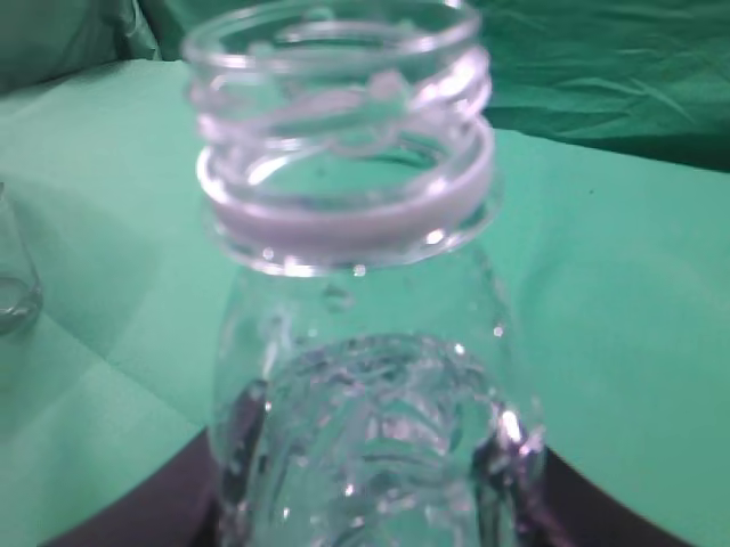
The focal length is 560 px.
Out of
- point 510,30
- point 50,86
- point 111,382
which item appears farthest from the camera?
point 50,86

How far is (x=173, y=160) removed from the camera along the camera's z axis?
508mm

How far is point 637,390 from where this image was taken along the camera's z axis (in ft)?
0.811

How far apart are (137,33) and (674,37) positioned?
2.249 ft

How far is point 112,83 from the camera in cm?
73.0

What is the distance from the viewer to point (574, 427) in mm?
236

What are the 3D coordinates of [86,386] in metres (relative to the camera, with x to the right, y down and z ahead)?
(-0.140, 0.066, 0.280)

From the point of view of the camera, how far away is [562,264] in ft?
1.071

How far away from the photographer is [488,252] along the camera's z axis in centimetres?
34.5

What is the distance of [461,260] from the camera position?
33.8 centimetres

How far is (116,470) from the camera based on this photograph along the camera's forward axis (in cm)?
23.8

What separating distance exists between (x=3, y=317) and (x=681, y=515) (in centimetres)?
34.8

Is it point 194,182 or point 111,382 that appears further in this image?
point 194,182

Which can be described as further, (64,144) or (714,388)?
(64,144)

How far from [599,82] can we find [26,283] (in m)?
0.434

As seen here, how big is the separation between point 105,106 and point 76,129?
0.223ft

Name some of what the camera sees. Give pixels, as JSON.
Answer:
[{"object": "glass", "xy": [14, 291]}, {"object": "bottle", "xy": [343, 218]}]

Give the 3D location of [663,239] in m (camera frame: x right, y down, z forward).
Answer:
(0.175, -0.008, 0.333)
